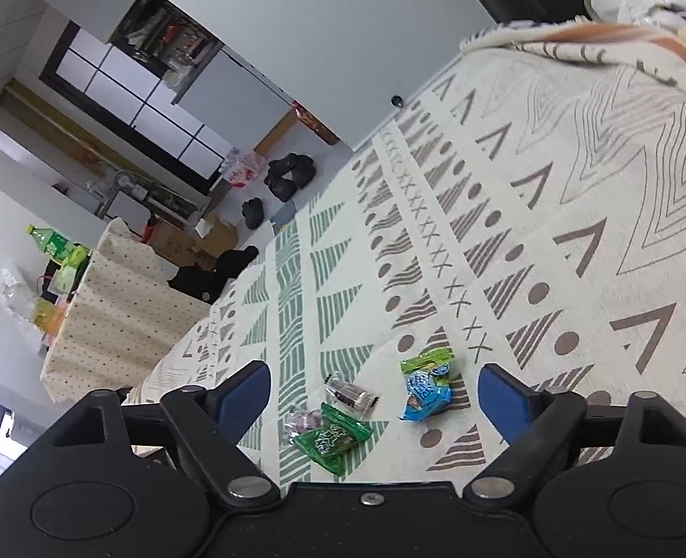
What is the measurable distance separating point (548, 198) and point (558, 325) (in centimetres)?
10.6

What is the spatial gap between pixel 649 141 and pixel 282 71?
54.81 inches

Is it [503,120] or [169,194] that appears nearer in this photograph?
[503,120]

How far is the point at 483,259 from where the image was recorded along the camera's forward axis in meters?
0.316

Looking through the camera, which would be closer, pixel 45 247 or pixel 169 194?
pixel 45 247

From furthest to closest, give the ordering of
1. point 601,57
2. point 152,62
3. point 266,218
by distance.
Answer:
point 152,62 > point 266,218 > point 601,57

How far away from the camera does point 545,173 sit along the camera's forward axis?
11.76 inches

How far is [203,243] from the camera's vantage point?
2154 millimetres

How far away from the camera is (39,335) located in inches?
60.89

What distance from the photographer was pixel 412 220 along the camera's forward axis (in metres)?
0.417

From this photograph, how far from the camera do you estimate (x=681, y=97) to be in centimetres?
18.3

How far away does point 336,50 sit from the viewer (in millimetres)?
1307

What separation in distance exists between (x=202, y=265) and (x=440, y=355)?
2.032 meters

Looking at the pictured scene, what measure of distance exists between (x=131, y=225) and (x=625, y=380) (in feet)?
10.224

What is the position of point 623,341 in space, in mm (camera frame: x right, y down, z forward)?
(160, 38, 197)

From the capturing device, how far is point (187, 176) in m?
3.283

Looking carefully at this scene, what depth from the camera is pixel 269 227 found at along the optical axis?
77.45 inches

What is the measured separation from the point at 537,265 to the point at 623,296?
7.3 cm

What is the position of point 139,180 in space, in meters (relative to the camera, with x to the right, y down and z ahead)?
(-1.667, -0.786, 3.016)

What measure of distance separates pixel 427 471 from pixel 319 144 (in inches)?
76.92

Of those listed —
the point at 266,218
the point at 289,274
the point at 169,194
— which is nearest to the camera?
the point at 289,274

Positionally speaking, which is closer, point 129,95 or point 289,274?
point 289,274

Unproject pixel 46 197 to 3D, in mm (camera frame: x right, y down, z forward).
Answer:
(-1435, -375, 1590)
